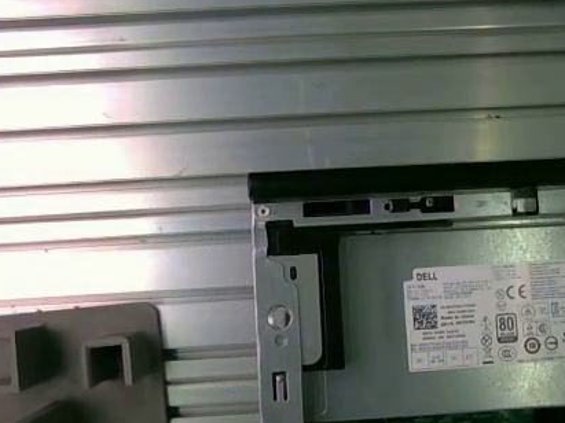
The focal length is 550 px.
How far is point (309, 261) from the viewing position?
0.691 feet

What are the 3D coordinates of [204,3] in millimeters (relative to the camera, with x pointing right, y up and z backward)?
(-56, 148, -402)

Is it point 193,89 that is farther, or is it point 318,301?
point 193,89

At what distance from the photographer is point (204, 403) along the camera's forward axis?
14.47 inches

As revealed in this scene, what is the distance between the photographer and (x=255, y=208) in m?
0.22

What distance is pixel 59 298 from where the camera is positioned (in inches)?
14.82

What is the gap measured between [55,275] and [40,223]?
1.51 inches

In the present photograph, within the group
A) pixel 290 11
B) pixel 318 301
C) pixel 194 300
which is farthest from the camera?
pixel 290 11

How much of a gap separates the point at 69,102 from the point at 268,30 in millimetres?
150

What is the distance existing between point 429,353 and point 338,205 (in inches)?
2.82

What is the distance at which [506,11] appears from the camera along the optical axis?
0.40 m

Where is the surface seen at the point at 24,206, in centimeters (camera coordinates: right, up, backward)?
(-18.1, 0.3, -38.4)

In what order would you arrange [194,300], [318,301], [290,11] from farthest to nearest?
[290,11], [194,300], [318,301]

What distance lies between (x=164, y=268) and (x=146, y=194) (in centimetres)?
5.4

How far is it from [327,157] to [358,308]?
0.612 ft

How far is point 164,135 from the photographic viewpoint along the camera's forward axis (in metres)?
0.39

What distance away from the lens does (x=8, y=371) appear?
0.36m

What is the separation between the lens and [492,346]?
21.9 centimetres

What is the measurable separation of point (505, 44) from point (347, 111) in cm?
12.6

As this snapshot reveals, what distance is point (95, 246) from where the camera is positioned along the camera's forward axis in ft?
1.25

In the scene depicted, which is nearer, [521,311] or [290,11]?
[521,311]

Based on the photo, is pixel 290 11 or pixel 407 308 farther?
pixel 290 11

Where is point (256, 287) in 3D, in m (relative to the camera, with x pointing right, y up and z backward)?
(-0.010, -0.029, -0.208)
